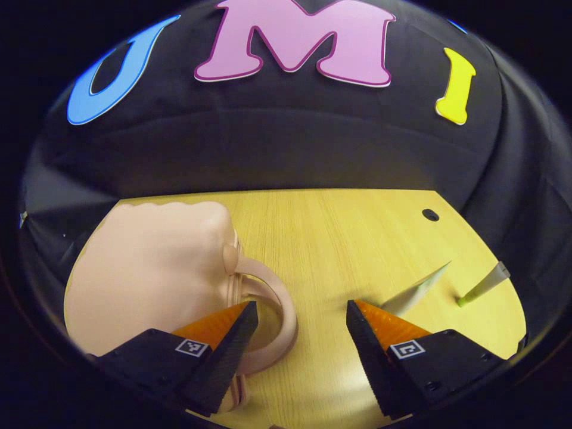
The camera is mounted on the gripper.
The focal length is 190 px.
### which one closer to camera, pixel (355, 111) or pixel (448, 158)?
Pixel (355, 111).

### Where along the depth axis is the table at (335, 238), counting from the camera? Measure in cm.
36.9 cm.

### please estimate depth for pixel (347, 252)
Measure in cm.
34.0 cm.

### What's the camera depth reading for pixel (397, 89)? Measure in cm.
28.5 cm.

